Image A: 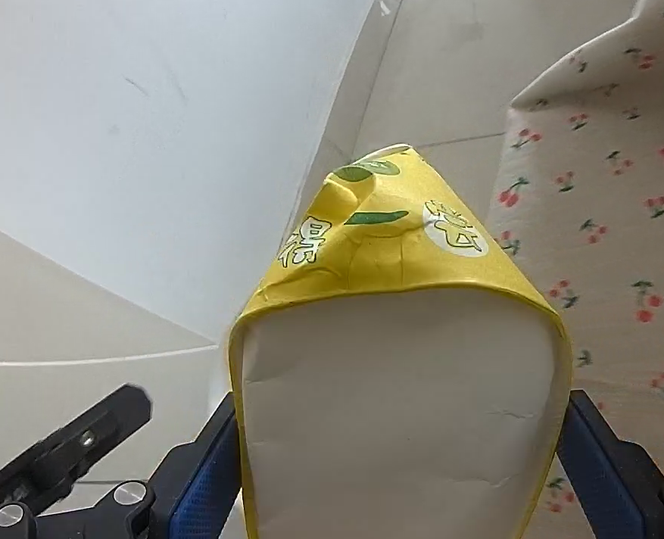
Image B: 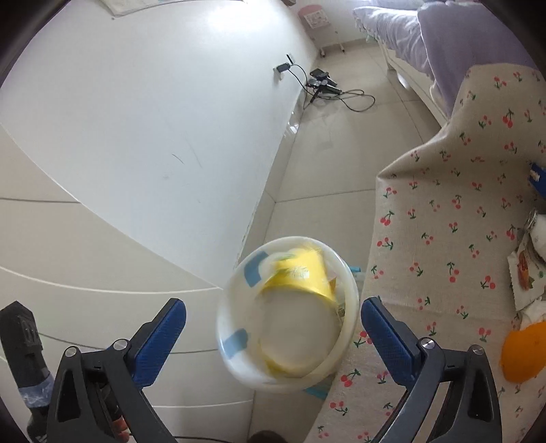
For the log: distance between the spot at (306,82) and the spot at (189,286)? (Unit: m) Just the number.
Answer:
1.499
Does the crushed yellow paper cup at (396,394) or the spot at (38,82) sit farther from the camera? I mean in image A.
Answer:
spot at (38,82)
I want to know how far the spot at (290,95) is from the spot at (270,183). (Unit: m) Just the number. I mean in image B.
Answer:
0.654
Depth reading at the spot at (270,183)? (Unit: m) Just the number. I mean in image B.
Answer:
0.773
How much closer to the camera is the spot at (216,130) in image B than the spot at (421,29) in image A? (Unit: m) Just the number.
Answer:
0.334
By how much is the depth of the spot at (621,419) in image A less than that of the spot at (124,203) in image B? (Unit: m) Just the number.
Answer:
0.197
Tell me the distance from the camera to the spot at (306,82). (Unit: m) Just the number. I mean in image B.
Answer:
1.173
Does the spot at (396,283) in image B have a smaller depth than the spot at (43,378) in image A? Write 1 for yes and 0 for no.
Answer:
1
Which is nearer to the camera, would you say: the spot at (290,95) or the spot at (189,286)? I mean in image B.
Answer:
spot at (189,286)
